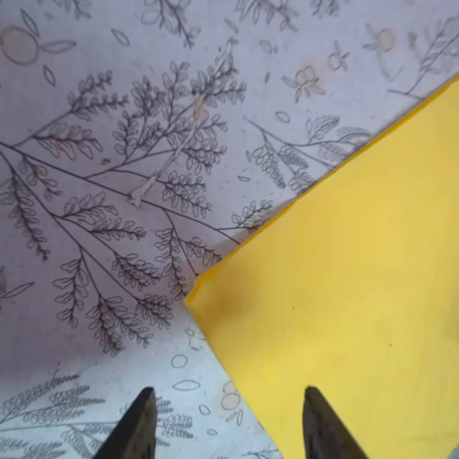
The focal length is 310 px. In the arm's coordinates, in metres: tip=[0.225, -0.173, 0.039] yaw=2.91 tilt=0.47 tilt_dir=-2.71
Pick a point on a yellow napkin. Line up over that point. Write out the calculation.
Yellow napkin: pixel (360, 299)
Going straight down, the gripper lands at: (198, 349)
Error right in the image ≈ 0.078 m
Error up in the image ≈ 0.009 m
Image right, in the arm's axes = (cos(yaw), sin(yaw)) = (cos(2.91), sin(2.91)) = (-0.973, 0.230)
Image up, in the arm's axes = (-sin(yaw), cos(yaw)) = (-0.230, -0.973)
Move = error right × image right + error up × image up = 0.078 × (-0.973, 0.230) + 0.009 × (-0.230, -0.973) = (-0.078, 0.009) m
Goal = tip + move = (0.225, -0.173) + (-0.078, 0.009) = (0.147, -0.164) m
Distance to move = √((-0.078)² + 0.009²) = 0.079 m
Already lined up (within 0.02 m)? 0.079 ≥ 0.02, so no
